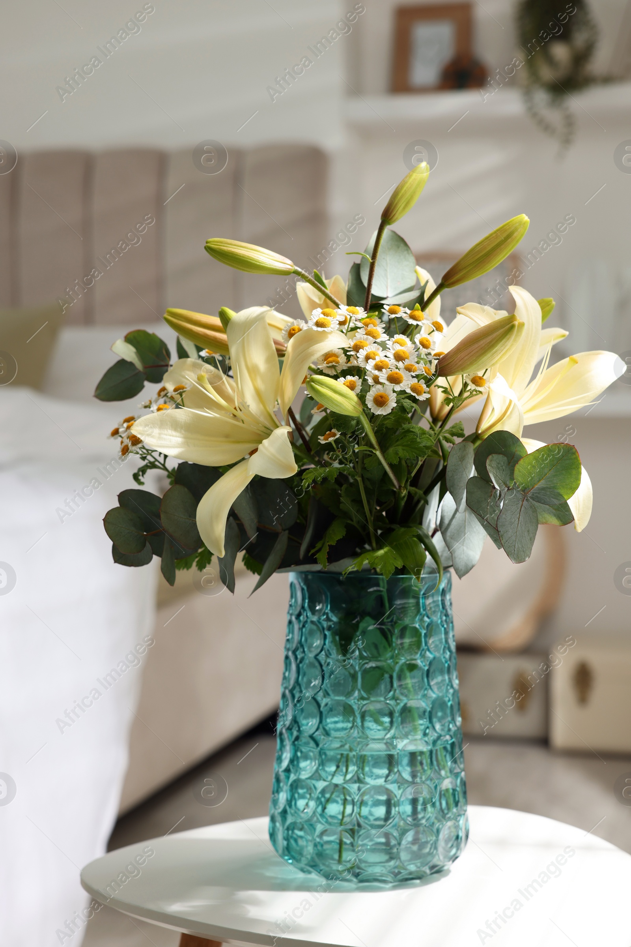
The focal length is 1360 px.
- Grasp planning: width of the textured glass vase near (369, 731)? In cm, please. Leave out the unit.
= 14.9
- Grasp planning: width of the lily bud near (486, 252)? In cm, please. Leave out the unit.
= 2.4
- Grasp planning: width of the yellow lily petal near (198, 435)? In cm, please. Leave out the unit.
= 4.0
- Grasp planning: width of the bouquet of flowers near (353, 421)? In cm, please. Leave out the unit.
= 40.1
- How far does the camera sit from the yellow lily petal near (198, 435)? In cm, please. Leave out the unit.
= 106.5
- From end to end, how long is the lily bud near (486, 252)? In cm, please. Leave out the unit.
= 8.8
